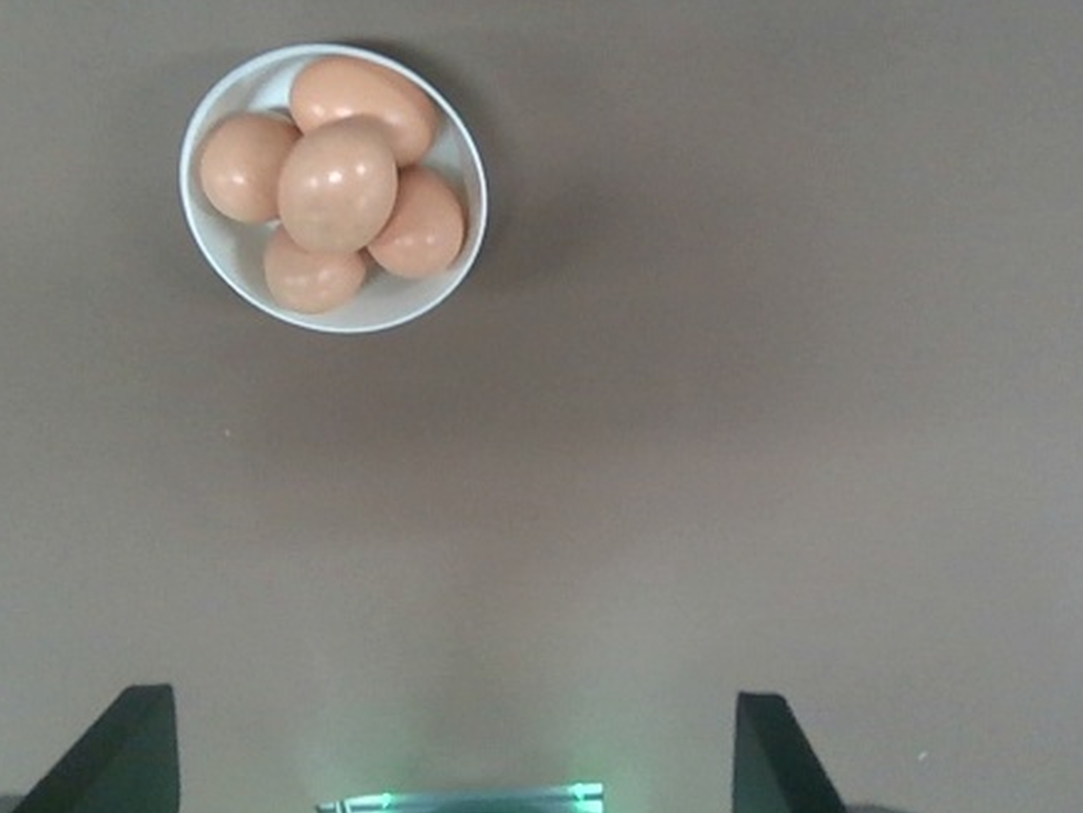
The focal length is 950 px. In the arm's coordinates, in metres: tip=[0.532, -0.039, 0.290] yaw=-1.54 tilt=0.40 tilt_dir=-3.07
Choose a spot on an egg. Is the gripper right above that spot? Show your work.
Egg: at (337, 87)
Going straight down, the gripper lands at: (478, 206)
Error right in the image ≈ -0.050 m
Error up in the image ≈ 0.050 m
Image right, in the arm's axes = (cos(yaw), sin(yaw)) = (cos(-1.54), sin(-1.54)) = (0.031, -1.000)
Image up, in the arm's axes = (-sin(yaw), cos(yaw)) = (1.000, 0.031)
Move = error right × image right + error up × image up = -0.050 × (0.031, -1.000) + 0.050 × (1.000, 0.031) = (0.048, 0.052) m
New position = tip + move = (0.532, -0.039) + (0.048, 0.052) = (0.580, 0.013) m
Length of the move = √(0.048² + 0.052²) = 0.071 m
Lined up (within 0.02 m)? 0.071 ≥ 0.02, so no
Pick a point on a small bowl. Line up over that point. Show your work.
Small bowl: at (391, 300)
Going straight down, the gripper lands at: (478, 206)
Error right in the image ≈ -0.039 m
Error up in the image ≈ -0.043 m
Image right, in the arm's axes = (cos(yaw), sin(yaw)) = (cos(-1.54), sin(-1.54)) = (0.031, -1.000)
Image up, in the arm's axes = (-sin(yaw), cos(yaw)) = (1.000, 0.031)
Move = error right × image right + error up × image up = -0.039 × (0.031, -1.000) + (-0.043) × (1.000, 0.031) = (-0.044, 0.038) m
New position = tip + move = (0.532, -0.039) + (-0.044, 0.038) = (0.488, -0.001) m
Length of the move = √((-0.044)² + 0.038²) = 0.058 m
Lined up to begin with (within 0.02 m)? 0.058 ≥ 0.02, so no
